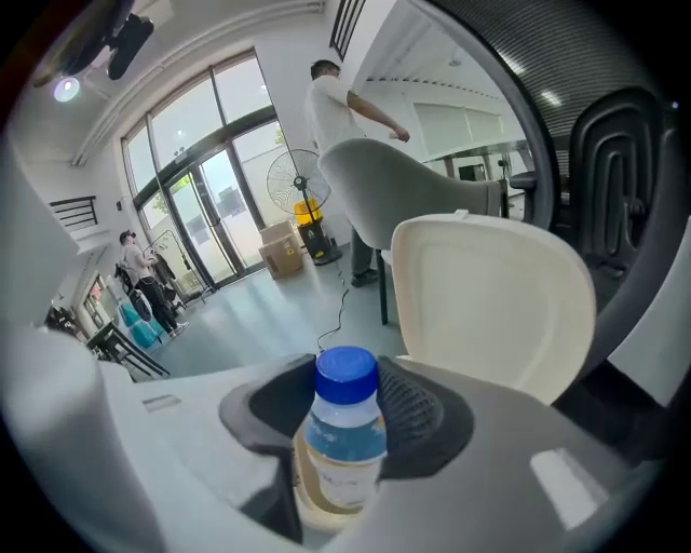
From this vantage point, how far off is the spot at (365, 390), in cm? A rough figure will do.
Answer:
8 centimetres
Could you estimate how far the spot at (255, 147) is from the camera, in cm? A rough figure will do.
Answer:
216 centimetres
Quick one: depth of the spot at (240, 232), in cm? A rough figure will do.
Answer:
264 centimetres
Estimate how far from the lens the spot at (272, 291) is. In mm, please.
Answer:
1866 millimetres
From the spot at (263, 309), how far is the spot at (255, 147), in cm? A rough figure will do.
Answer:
276 centimetres
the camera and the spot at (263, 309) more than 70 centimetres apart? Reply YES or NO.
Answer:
YES
